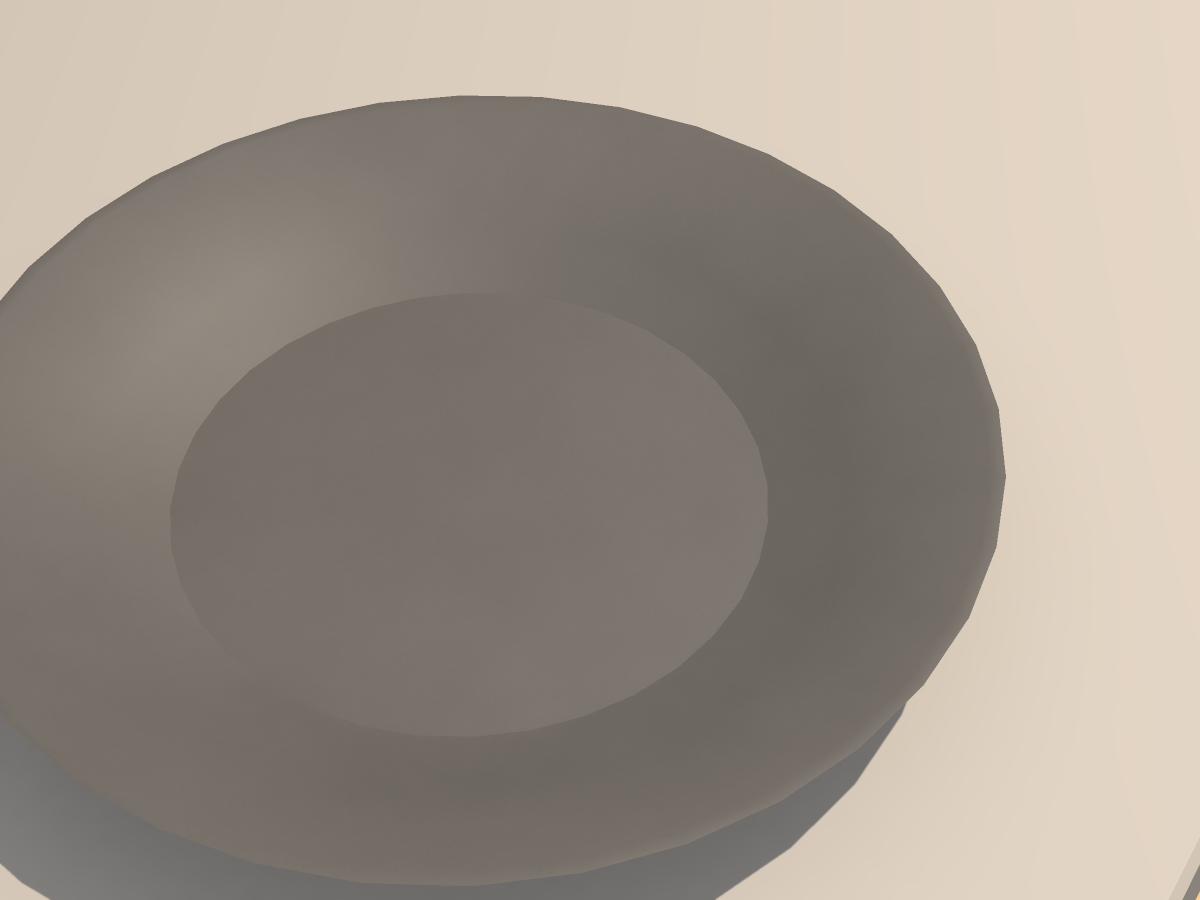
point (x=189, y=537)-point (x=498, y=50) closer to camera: point (x=189, y=537)
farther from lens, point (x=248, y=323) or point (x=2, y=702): point (x=248, y=323)
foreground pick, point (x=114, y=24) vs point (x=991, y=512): point (x=991, y=512)
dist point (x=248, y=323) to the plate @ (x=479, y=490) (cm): 7.2
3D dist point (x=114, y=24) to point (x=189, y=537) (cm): 18.6
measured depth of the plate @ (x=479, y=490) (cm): 50.4
